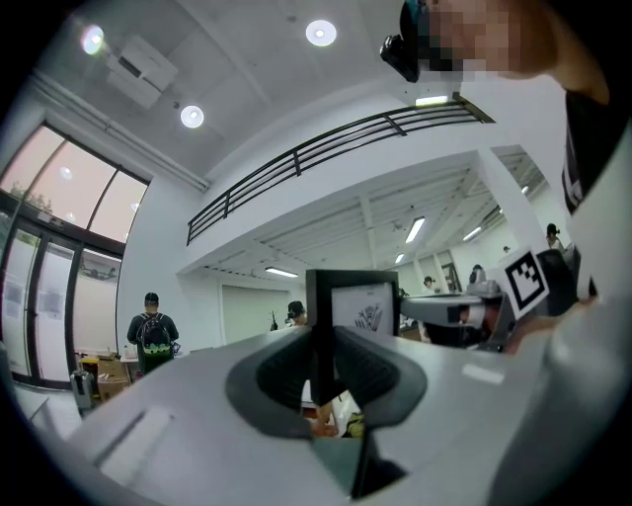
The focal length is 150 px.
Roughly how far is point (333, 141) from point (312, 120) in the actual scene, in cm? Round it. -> about 128 centimetres
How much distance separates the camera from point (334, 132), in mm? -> about 1916 millimetres
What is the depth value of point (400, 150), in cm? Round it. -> about 130 centimetres
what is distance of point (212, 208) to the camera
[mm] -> about 2686 millimetres
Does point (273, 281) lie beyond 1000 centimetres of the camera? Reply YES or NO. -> NO
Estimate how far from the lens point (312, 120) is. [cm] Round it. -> about 246 centimetres
